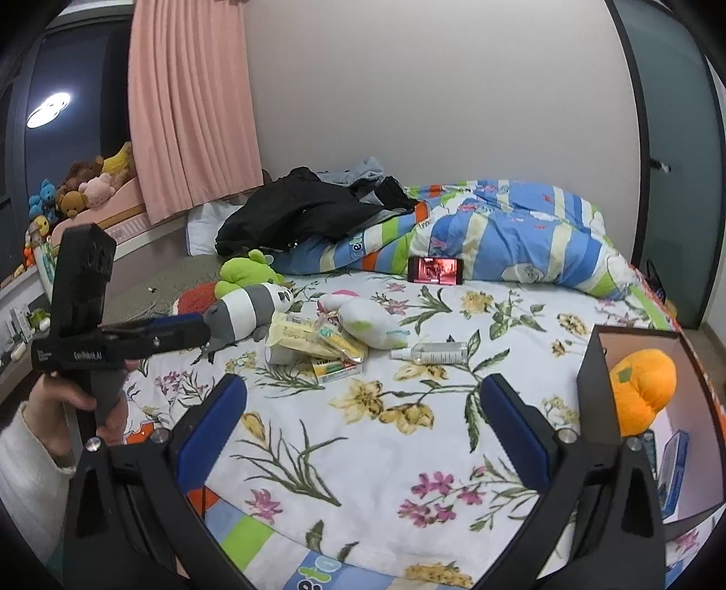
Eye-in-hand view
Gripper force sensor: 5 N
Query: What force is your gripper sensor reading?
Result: My gripper force sensor reads 5 N.
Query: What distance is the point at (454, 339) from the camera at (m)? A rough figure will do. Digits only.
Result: 0.53
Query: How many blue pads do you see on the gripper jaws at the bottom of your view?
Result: I see two blue pads on the gripper jaws.
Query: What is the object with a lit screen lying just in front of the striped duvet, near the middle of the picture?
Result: A phone
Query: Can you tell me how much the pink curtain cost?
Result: No, I can't tell the curtain's price from what I see.
